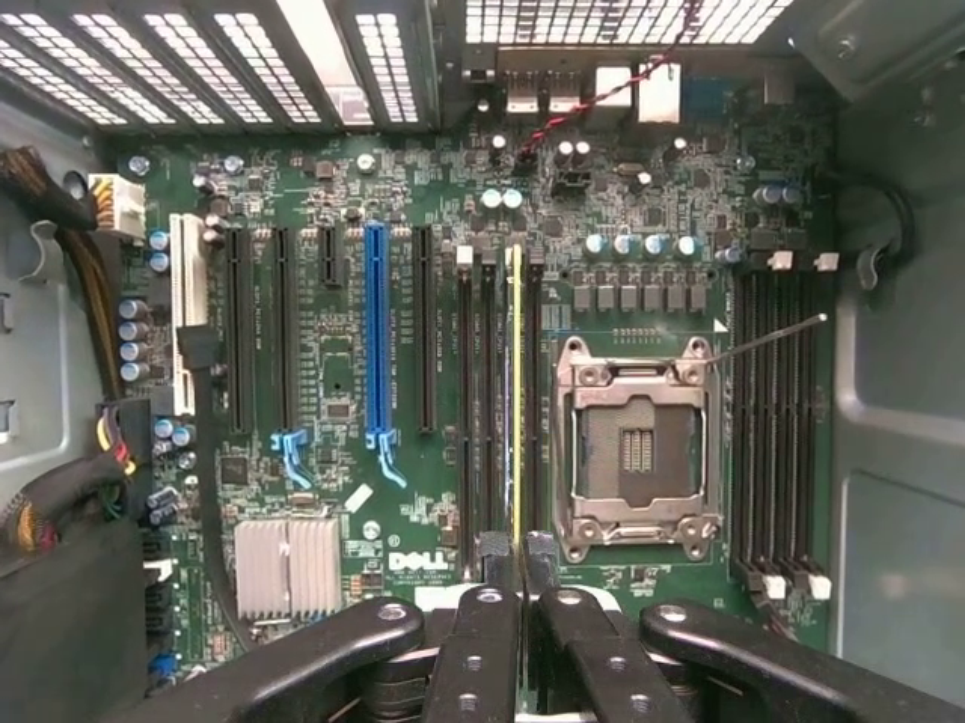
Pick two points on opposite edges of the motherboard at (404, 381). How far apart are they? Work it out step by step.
True span ≈ 31.9 cm
Opposite edges: (129, 392), (830, 366)
Apparent span = √((830 - 129)² + (392 - 366)²) = 701 px
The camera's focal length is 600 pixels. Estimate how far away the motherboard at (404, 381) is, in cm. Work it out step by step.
Depth = focal length · true span / apparent span = 600 · 31.9 / 701 = 27.3 cm
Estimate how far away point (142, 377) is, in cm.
26.1
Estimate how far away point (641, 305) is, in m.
0.266
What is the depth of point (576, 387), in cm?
26.5
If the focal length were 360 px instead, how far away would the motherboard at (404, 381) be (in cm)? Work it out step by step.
Depth = focal length · true span / apparent span = 360 · 31.9 / 701 = 16.4 cm
